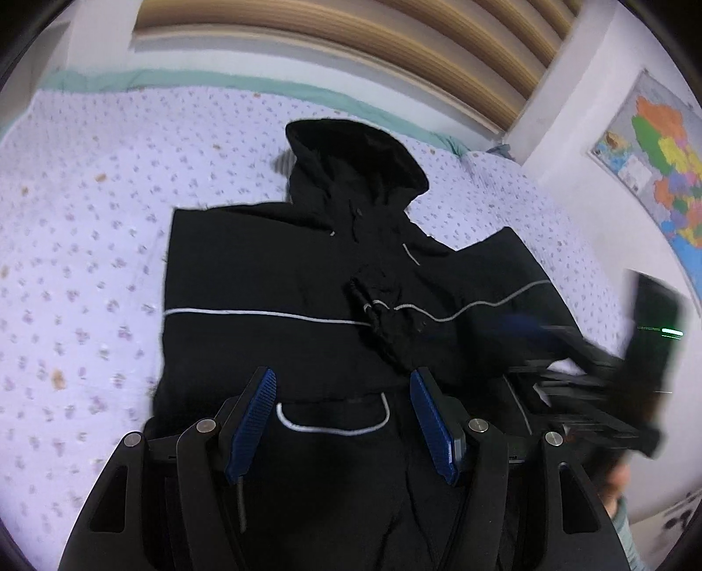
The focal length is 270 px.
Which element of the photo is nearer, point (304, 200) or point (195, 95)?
point (304, 200)

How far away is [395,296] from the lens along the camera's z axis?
0.898 ft

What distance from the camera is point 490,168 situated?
0.768 metres

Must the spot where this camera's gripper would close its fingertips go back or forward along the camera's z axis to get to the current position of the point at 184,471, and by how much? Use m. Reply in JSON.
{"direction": "back", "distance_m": 0.081}

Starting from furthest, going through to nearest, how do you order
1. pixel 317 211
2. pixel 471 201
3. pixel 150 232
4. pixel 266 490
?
1. pixel 471 201
2. pixel 317 211
3. pixel 150 232
4. pixel 266 490

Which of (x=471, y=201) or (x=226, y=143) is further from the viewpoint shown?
(x=471, y=201)

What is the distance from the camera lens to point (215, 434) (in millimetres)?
67

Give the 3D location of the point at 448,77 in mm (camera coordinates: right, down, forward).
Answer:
(338, -734, 633)

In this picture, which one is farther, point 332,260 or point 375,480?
point 332,260

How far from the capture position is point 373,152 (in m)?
0.428

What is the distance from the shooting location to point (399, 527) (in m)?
0.161

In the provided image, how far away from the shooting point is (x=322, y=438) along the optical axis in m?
0.189

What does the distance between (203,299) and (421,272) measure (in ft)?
0.794

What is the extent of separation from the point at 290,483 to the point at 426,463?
12.4cm

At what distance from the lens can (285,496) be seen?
0.492 feet

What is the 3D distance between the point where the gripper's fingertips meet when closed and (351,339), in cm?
12.0

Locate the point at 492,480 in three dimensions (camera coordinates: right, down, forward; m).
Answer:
(0.036, 0.046, 0.049)

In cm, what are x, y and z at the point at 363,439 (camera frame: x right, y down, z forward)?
(1.4, 11.7, 20.2)

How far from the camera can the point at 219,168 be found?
35.5 cm

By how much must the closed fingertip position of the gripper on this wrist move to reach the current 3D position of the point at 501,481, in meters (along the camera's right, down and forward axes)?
(0.039, 0.011, -0.083)

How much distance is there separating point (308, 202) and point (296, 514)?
0.345 meters

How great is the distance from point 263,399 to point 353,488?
13.7 centimetres

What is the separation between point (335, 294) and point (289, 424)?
13.5cm

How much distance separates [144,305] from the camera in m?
0.205

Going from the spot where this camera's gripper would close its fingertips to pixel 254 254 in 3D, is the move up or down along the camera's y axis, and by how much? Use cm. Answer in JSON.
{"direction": "up", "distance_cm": 8.0}

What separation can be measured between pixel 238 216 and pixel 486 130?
104.2cm

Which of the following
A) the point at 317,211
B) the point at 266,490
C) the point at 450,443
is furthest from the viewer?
the point at 317,211
